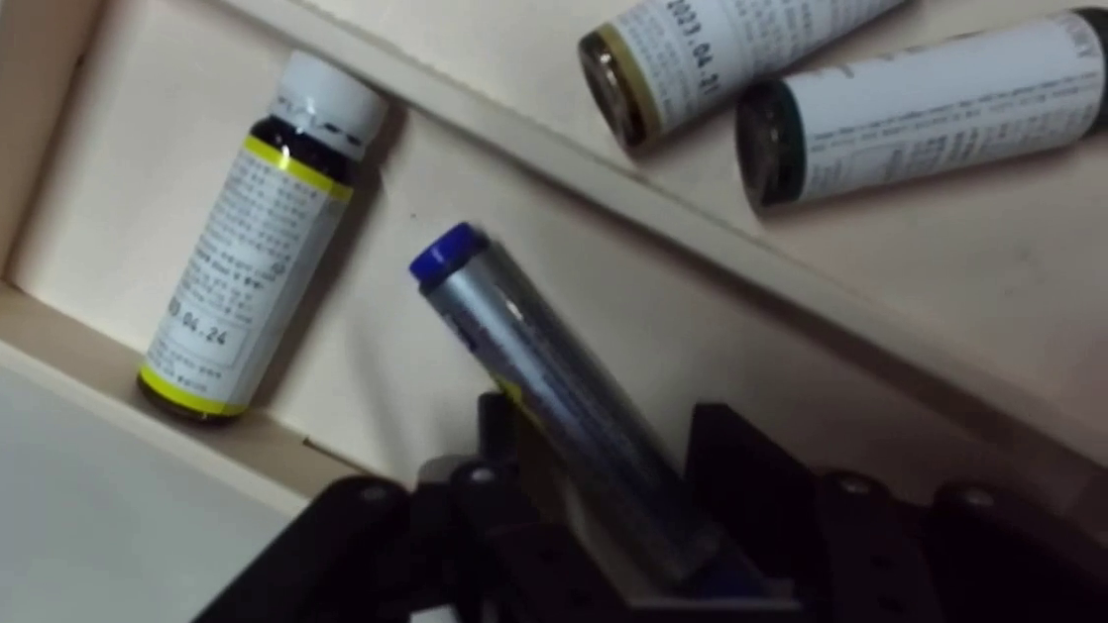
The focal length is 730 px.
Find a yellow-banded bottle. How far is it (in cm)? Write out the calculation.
Location: (246, 259)
Opposite edges: (183, 408), (344, 72)
Size in pixels = sqrt((344 - 183)**2 + (408 - 72)**2) = 373 px
Physical size ~ 7.4 cm
Depth = focal length * physical size / size in pixels = 730 * 7.4 / 373 = 14.5 cm
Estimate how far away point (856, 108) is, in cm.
13.0
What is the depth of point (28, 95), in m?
0.15
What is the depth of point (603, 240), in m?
0.16
